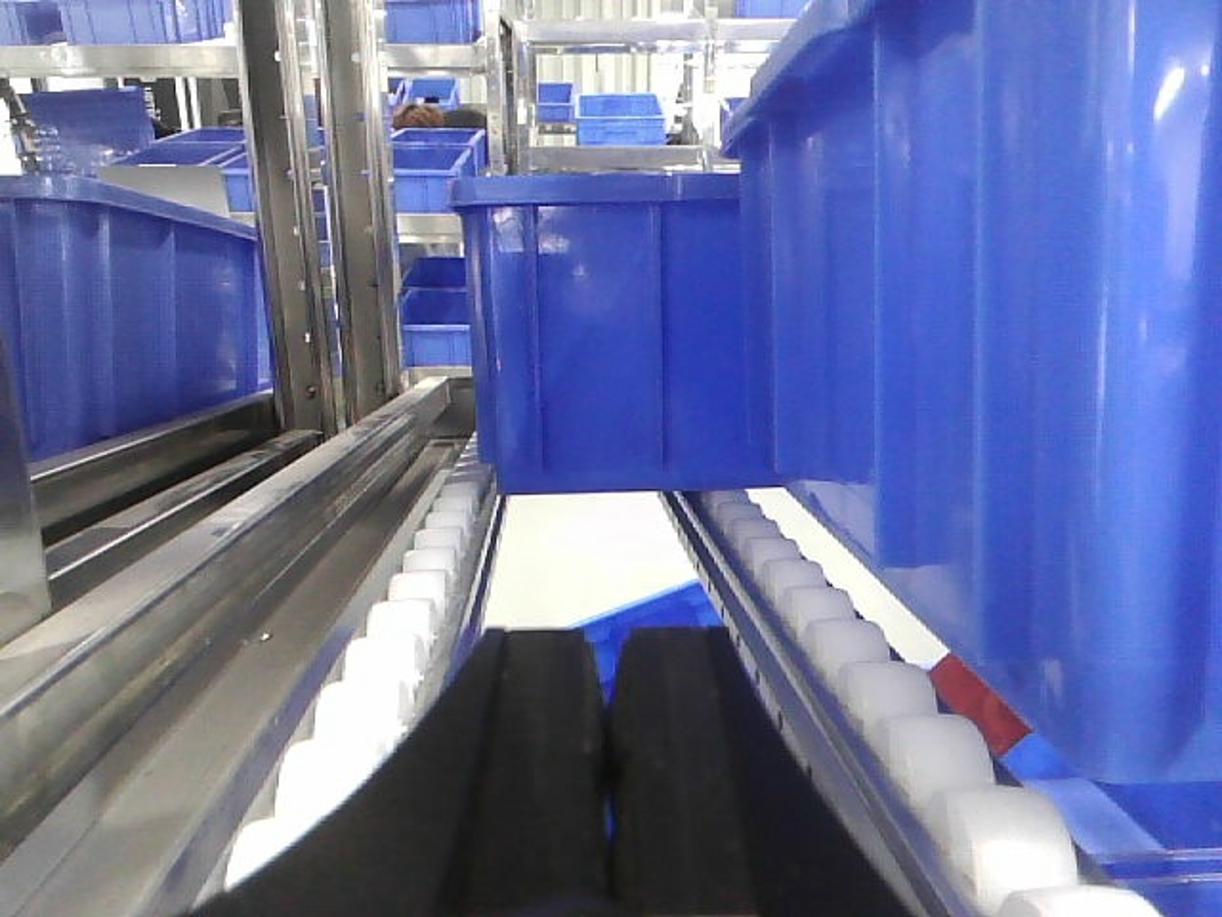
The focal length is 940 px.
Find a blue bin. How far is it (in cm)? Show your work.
Position in the image: (617, 383)
Opposite edges: (603, 175), (626, 487)
Size in pixels = sqrt((626 - 603)^2 + (487 - 175)^2) = 313 px
Real size: about 18.1 cm
Distance from the camera = focal length * real size / size in pixels = 940 * 18.1 / 313 = 54.4 cm
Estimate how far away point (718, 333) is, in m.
0.546
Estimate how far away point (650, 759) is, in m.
0.084
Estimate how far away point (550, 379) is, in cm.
54.4
